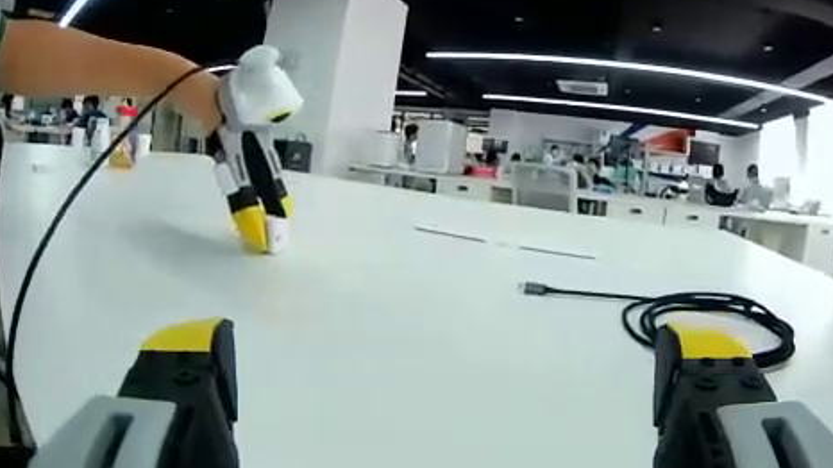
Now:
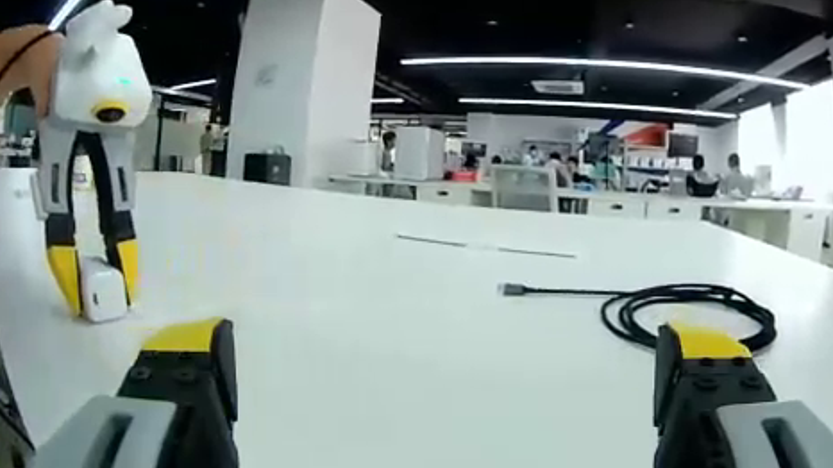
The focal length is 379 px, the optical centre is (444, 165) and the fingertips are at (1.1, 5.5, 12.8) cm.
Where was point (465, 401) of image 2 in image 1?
[479, 401]
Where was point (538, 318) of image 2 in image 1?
[556, 319]
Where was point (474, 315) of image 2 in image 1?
[490, 312]
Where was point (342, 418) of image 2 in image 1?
[350, 412]
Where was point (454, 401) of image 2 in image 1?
[467, 401]
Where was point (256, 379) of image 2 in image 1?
[264, 368]
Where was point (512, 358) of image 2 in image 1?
[528, 359]
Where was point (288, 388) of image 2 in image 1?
[296, 378]
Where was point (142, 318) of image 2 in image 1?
[153, 301]
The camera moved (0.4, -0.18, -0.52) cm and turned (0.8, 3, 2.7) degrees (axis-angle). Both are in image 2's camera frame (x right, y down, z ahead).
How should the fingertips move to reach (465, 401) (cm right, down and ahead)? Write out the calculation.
Match in image 1: (479, 401)
Lens distortion: too large to triangulate
Depth ≈ 17.1 cm
Right of the camera ≈ 1.1 cm
Down from the camera ≈ 12.4 cm
Offset = (right, down, depth) − fingertips = (1.1, 12.4, 17.1) − (1.1, 5.5, 12.8) = (0.0, 6.9, 4.3) cm
Between the fingers? no
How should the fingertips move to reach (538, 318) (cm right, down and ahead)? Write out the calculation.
Match in image 1: (556, 319)
Lens distortion: too large to triangulate
Depth ≈ 29.2 cm
Right of the camera ≈ 7.9 cm
Down from the camera ≈ 12.8 cm
Offset = (right, down, depth) − fingertips = (7.9, 12.8, 29.2) − (1.1, 5.5, 12.8) = (6.8, 7.3, 16.4) cm
Between the fingers? no
